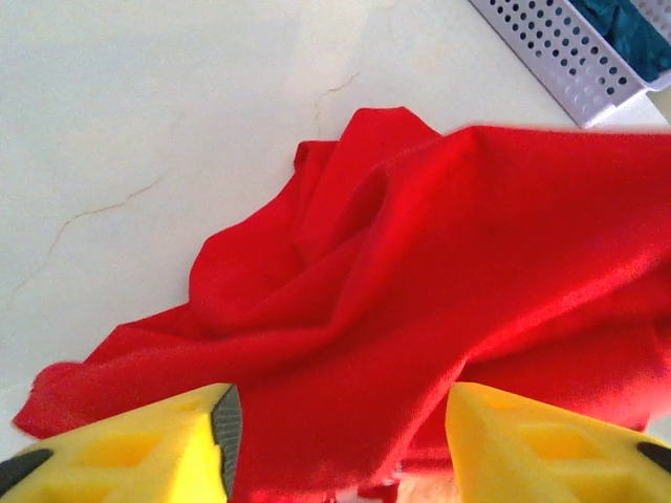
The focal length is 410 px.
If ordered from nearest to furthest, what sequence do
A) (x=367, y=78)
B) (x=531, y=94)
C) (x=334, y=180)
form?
(x=334, y=180)
(x=367, y=78)
(x=531, y=94)

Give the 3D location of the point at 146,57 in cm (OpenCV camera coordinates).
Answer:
(-16.5, -16.8, 35.5)

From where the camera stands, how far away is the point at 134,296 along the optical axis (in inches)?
11.01

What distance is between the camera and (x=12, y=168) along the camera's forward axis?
0.29m

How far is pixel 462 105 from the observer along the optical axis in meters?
0.45

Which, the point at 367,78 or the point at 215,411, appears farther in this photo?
the point at 367,78

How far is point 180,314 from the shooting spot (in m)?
0.27

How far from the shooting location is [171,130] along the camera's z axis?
335 mm

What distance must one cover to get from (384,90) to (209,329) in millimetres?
296

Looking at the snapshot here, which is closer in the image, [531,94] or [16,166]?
[16,166]

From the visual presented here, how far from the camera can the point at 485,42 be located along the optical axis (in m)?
0.50

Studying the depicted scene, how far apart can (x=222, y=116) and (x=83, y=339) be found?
20.6cm

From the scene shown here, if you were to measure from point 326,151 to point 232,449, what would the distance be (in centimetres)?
29.0

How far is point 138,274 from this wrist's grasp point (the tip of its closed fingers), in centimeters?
23.8

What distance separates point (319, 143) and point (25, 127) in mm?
222

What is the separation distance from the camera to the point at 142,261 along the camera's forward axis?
0.29m

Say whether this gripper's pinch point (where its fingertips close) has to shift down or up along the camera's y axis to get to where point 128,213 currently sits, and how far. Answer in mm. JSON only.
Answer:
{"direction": "up", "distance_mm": 62}

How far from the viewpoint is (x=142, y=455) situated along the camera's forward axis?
7.2cm

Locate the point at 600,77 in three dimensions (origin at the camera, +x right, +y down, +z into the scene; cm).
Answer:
(28.6, -18.8, 44.2)

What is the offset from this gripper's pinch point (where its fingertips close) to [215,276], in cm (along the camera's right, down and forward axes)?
(-8.6, -1.7, 19.5)

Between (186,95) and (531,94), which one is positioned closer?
(186,95)

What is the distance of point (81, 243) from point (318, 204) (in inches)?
6.70

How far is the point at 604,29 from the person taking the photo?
51.8cm

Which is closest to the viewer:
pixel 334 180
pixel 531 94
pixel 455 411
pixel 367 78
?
pixel 455 411

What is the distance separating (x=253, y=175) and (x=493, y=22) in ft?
1.26

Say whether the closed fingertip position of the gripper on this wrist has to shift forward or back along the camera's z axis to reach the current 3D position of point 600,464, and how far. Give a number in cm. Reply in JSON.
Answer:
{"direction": "back", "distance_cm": 3.5}

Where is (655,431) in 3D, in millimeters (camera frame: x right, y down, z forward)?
(279, 158, 357)
